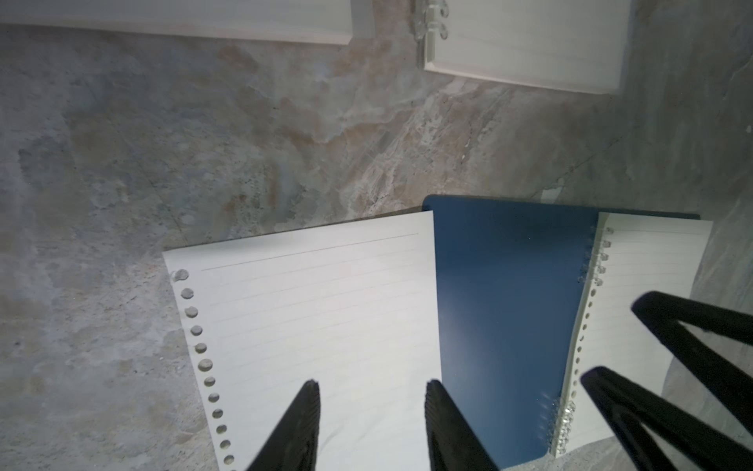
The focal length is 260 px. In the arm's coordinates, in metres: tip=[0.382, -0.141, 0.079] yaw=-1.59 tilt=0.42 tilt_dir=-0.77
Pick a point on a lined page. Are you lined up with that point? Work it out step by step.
Lined page: pixel (315, 303)
Where the gripper would land: (338, 308)
Gap right in the picture ≈ -0.013 m
Gap up in the picture ≈ 0.005 m
Picture right, in the arm's axes = (cos(yaw), sin(yaw)) = (cos(-1.59), sin(-1.59)) = (-0.019, -1.000)
Picture up, in the arm's axes = (-sin(yaw), cos(yaw)) = (1.000, -0.019)
Move = gap right * picture right + gap up * picture up = -0.013 * (-0.019, -1.000) + 0.005 * (1.000, -0.019) = (0.005, 0.013) m
Goal = tip + move = (0.382, -0.141) + (0.005, 0.013) = (0.387, -0.128) m
Distance to move = sqrt(0.005^2 + 0.013^2) = 0.014 m
Lined up (within 0.02 m)? 0.014 < 0.02, so yes
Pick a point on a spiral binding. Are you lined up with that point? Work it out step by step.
Spiral binding: pixel (594, 269)
Where the gripper would land: (338, 308)
Gap right in the picture ≈ 0.215 m
Gap up in the picture ≈ 0.007 m
Picture right, in the arm's axes = (cos(yaw), sin(yaw)) = (cos(-1.59), sin(-1.59)) = (-0.019, -1.000)
Picture up, in the arm's axes = (-sin(yaw), cos(yaw)) = (1.000, -0.019)
Move = gap right * picture right + gap up * picture up = 0.215 * (-0.019, -1.000) + 0.007 * (1.000, -0.019) = (0.003, -0.215) m
Goal = tip + move = (0.382, -0.141) + (0.003, -0.215) = (0.385, -0.356) m
Distance to move = sqrt(0.003^2 + (-0.215)^2) = 0.215 m
Lined up (within 0.02 m)? 0.215 >= 0.02, so no
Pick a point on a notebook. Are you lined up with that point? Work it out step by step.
Notebook: pixel (537, 43)
Where the gripper would land: (338, 308)
Gap right in the picture ≈ 0.124 m
Gap up in the picture ≈ 0.150 m
Picture right, in the arm's axes = (cos(yaw), sin(yaw)) = (cos(-1.59), sin(-1.59)) = (-0.019, -1.000)
Picture up, in the arm's axes = (-sin(yaw), cos(yaw)) = (1.000, -0.019)
Move = gap right * picture right + gap up * picture up = 0.124 * (-0.019, -1.000) + 0.150 * (1.000, -0.019) = (0.148, -0.127) m
Goal = tip + move = (0.382, -0.141) + (0.148, -0.127) = (0.530, -0.268) m
Distance to move = sqrt(0.148^2 + (-0.127)^2) = 0.195 m
Lined up (within 0.02 m)? 0.195 >= 0.02, so no
